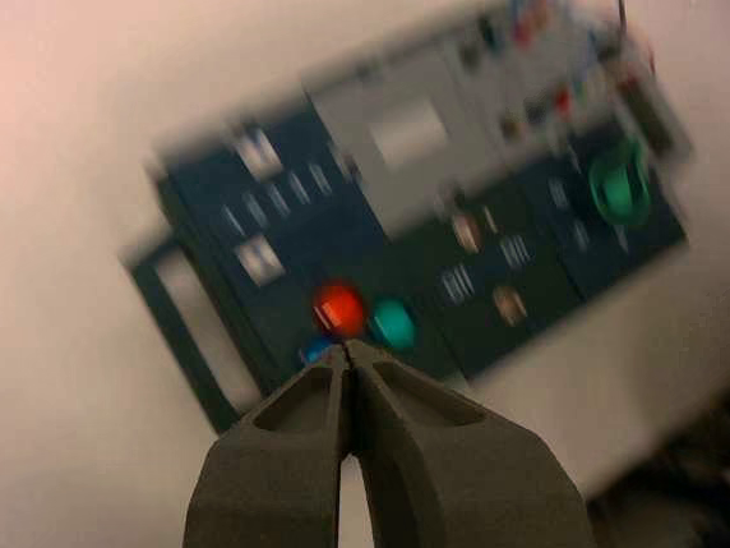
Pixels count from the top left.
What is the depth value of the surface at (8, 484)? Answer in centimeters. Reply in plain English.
In camera coordinates, the surface at (8, 484) has a depth of 35.0 centimeters.
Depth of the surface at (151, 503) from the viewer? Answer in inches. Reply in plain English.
The surface at (151, 503) lies at roughly 14.7 inches from the camera.
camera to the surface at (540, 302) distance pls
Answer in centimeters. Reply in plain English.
The surface at (540, 302) has a depth from the camera of 37.5 centimeters.
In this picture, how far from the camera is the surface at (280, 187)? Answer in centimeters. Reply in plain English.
The distance from the camera to the surface at (280, 187) is 33.7 centimeters.
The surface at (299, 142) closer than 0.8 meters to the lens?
Yes.
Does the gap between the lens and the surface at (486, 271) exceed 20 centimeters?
Yes.
